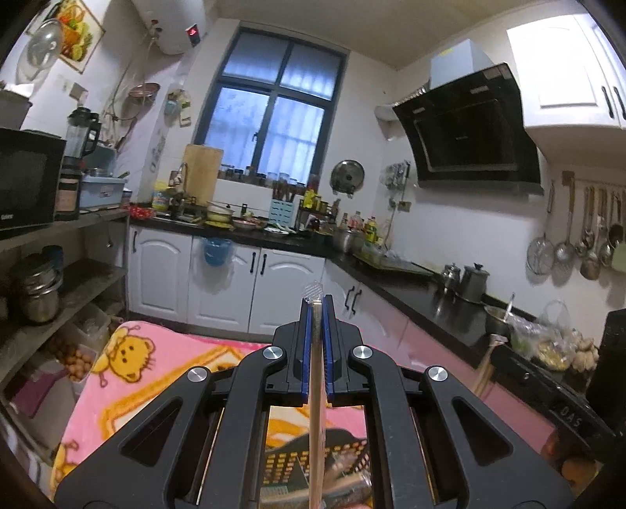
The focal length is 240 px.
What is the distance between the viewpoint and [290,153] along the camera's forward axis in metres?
1.979

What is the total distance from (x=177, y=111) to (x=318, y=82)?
132.0 cm

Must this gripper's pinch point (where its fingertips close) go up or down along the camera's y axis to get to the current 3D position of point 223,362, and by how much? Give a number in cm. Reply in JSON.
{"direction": "down", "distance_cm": 24.1}

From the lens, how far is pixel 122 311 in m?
1.108

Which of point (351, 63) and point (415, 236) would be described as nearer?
point (415, 236)

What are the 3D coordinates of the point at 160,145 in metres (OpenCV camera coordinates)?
(-1.172, -0.795, 1.458)

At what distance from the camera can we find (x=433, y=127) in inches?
44.28

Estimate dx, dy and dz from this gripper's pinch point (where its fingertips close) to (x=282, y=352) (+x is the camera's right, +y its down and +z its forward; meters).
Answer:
(-0.010, 0.001, -0.052)

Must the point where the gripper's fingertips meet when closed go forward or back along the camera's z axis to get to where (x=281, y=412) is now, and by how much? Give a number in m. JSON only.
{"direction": "forward", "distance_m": 0.274}

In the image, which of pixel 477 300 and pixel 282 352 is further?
pixel 477 300

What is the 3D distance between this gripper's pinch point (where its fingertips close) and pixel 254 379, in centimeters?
6.9

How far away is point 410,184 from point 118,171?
2140 mm

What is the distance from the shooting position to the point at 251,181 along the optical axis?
6.080ft

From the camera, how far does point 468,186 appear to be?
1.083m

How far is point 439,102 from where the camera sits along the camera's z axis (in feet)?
3.145

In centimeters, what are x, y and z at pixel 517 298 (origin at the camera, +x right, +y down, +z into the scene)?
(90.9, 22.0, 76.9)

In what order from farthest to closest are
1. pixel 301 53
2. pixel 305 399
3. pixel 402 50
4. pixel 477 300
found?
pixel 301 53, pixel 402 50, pixel 477 300, pixel 305 399

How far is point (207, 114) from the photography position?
167.9 cm

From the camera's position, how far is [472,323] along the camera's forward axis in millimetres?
641

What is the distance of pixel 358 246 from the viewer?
5.107 ft

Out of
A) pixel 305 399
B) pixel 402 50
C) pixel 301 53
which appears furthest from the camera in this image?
pixel 301 53

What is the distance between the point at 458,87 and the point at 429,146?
47.3cm

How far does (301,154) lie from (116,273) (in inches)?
67.50

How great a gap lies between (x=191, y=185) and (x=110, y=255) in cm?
80.6

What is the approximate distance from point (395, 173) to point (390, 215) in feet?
1.175

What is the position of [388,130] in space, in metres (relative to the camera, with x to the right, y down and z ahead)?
(0.723, -1.127, 2.022)

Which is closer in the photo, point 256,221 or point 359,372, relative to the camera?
point 359,372
